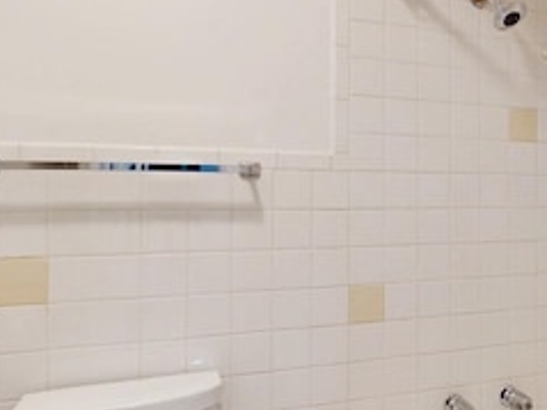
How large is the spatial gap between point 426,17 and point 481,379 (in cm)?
104

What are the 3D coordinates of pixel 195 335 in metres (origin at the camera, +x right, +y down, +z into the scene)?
(-0.16, 0.31, 1.36)

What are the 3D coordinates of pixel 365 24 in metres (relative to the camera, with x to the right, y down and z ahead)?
(0.26, -0.49, 1.43)

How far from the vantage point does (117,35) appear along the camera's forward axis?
4.40 feet

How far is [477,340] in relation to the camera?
150 centimetres

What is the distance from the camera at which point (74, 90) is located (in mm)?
1326

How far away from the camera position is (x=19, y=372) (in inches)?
51.0

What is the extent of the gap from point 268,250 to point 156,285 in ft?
0.88

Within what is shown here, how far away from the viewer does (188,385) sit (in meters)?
1.25

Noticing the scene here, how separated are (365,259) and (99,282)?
2.07 ft

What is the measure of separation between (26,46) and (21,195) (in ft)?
1.07

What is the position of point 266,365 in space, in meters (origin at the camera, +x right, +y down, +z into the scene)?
(0.00, 0.39, 1.39)

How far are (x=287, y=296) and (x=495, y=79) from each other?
0.86 metres

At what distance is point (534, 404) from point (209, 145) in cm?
119

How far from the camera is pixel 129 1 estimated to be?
134 cm

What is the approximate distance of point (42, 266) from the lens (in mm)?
1300

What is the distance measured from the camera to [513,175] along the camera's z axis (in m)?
1.52

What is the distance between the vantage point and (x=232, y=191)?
4.49 ft
